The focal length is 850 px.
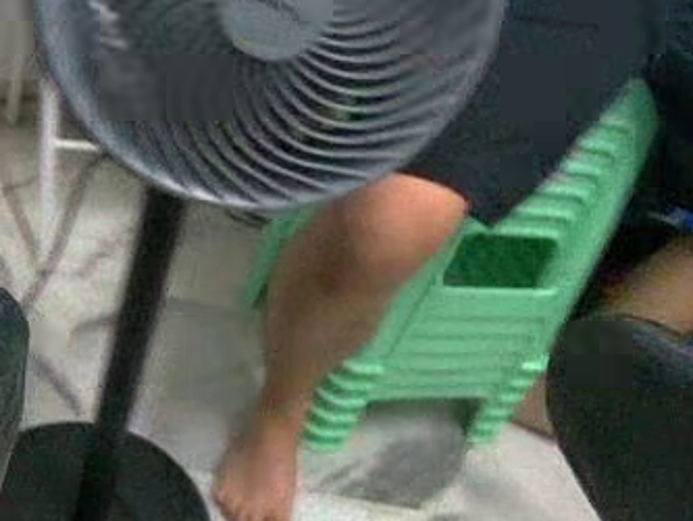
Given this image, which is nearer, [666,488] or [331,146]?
[666,488]

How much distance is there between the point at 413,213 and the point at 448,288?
1.001 ft

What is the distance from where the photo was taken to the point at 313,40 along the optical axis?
0.465 metres

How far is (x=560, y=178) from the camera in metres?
0.998

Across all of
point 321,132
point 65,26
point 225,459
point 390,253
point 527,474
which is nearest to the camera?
point 65,26

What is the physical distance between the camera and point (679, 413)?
84mm

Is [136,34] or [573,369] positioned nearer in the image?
[573,369]

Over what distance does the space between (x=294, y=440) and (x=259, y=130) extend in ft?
1.982

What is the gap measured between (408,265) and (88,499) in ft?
1.339

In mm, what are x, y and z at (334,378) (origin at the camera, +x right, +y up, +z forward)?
(-16, -145, 1049)

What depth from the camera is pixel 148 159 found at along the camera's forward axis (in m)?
0.483

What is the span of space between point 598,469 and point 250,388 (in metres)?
1.089

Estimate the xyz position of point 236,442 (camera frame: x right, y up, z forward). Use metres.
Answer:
(-0.138, -0.229, 1.051)

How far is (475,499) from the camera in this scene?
45.81 inches

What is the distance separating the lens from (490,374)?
3.773ft

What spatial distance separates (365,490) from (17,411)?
1.046 metres

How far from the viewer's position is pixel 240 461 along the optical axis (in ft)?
3.321

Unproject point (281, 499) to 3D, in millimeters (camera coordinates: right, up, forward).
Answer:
(-75, -280, 987)

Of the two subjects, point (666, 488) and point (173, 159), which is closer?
point (666, 488)

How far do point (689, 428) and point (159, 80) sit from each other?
42.4 cm

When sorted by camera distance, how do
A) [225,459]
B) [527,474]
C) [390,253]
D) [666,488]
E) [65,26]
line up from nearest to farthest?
[666,488]
[65,26]
[390,253]
[225,459]
[527,474]

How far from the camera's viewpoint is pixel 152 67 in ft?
1.521

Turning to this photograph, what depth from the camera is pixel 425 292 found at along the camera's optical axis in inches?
39.37
